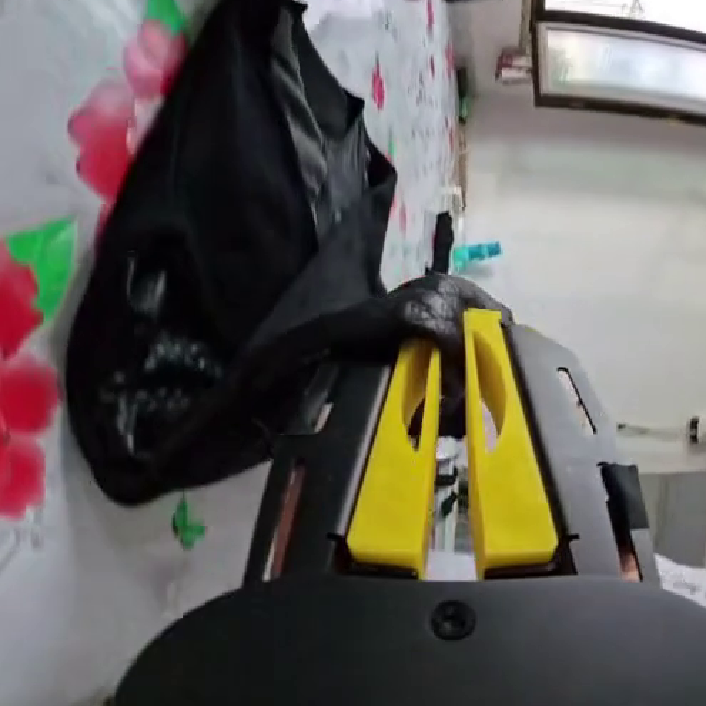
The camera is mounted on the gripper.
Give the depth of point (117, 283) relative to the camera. 157 millimetres
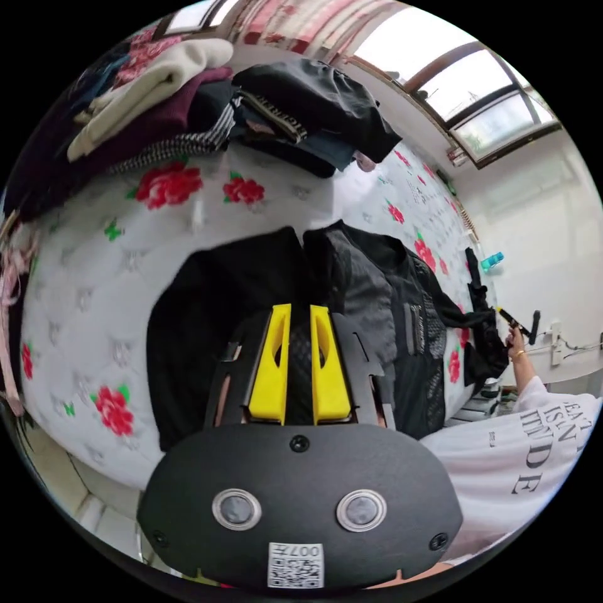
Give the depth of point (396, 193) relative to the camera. 477 millimetres
